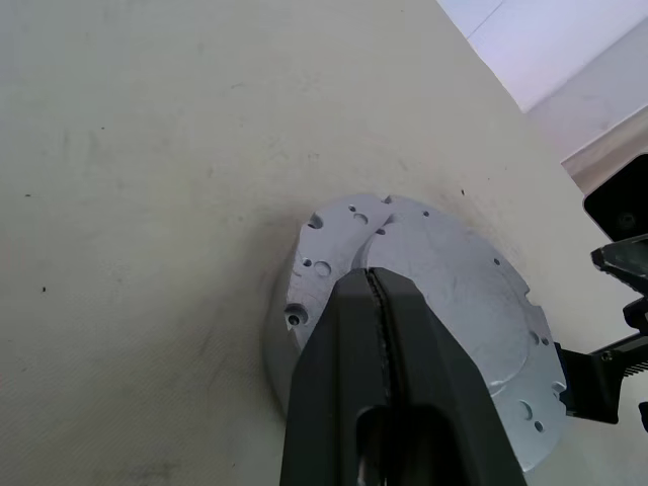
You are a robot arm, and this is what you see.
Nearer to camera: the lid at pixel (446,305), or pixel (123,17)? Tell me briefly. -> Closer: the lid at pixel (446,305)
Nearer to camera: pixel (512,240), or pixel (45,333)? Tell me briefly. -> Closer: pixel (45,333)
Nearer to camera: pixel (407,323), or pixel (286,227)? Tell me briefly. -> Closer: pixel (407,323)
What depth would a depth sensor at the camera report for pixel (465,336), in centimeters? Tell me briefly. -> 11.8 cm or so.
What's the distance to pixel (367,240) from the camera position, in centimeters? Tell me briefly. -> Depth: 12.3 cm.
